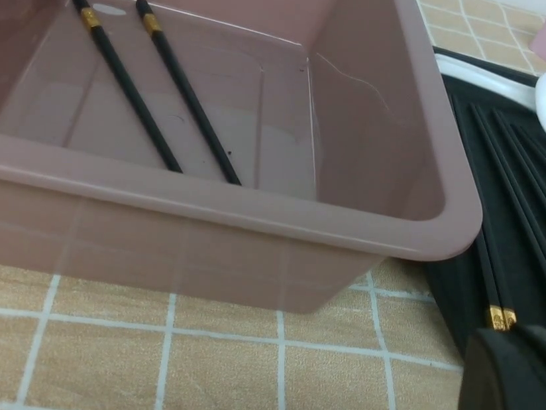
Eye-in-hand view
Point to the black tray, then give the depth in cm.
(449,289), 30.2 centimetres
